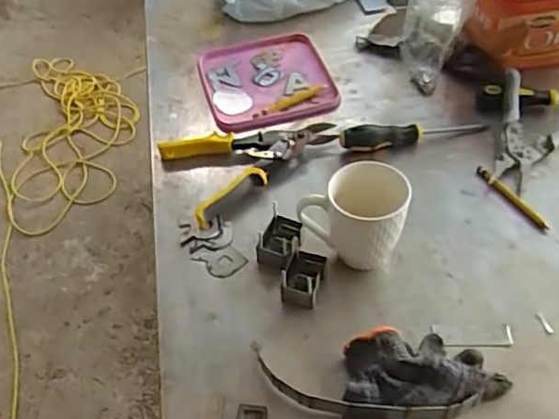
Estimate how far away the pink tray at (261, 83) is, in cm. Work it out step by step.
Opposite edges: (205, 97), (328, 70)
True size parallel to the image plane ≈ 18.9 cm
Size in pixels = √((328 − 205)² + (97 − 70)²) = 126 px
Focal length ≈ 590 px
Depth = focal length × true size / size in pixels = 590 × 18.9 / 126 = 88.5 cm
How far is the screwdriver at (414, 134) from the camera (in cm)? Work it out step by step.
Opposite edges: (340, 132), (486, 130)
True size parallel to the image plane ≈ 19.4 cm
Size in pixels = √((486 − 340)² + (132 − 130)²) = 146 px
Depth = focal length × true size / size in pixels = 590 × 19.4 / 146 = 78.4 cm
